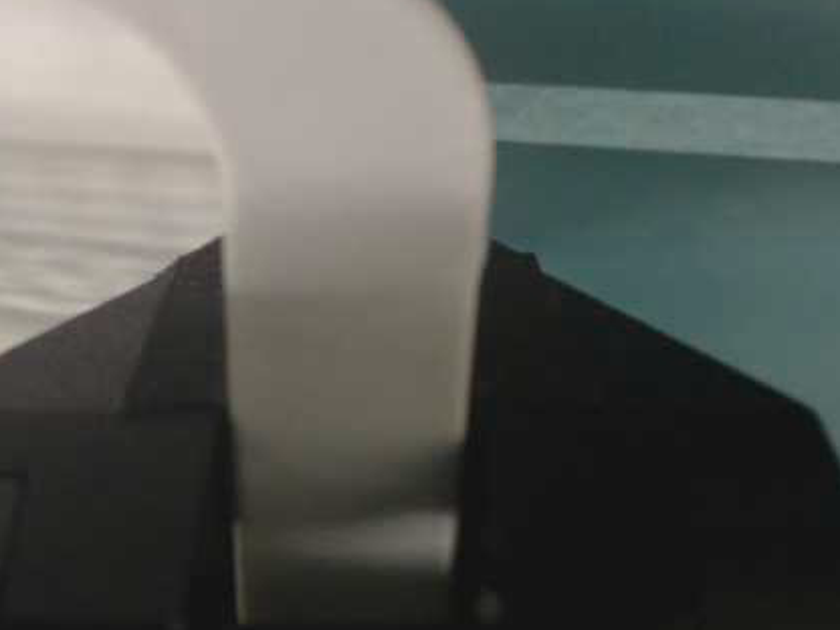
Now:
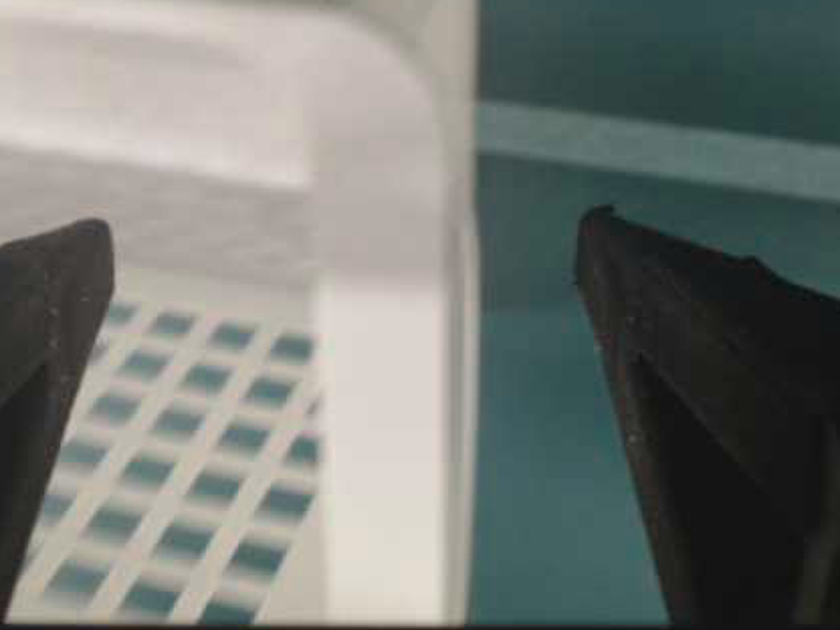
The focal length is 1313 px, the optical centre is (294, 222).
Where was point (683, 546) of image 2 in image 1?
on the gripper
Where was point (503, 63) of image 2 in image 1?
hidden
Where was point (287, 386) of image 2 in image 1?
hidden
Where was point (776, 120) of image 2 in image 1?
[746, 74]
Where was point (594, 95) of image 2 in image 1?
[535, 61]
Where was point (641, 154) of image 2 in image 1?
[591, 124]
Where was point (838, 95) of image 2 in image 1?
[818, 42]
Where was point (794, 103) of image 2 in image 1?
[767, 55]
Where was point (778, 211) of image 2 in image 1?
[750, 176]
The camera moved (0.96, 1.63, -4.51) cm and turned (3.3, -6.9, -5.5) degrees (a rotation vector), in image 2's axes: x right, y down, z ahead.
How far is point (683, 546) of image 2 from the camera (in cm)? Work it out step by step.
Match in image 1: it moves with the camera, so can't triangulate
Depth by eye ≈ 12.9 cm
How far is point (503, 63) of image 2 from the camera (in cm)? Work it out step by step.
Match in image 1: hidden, so can't triangulate
Depth by eye ≈ 27.1 cm
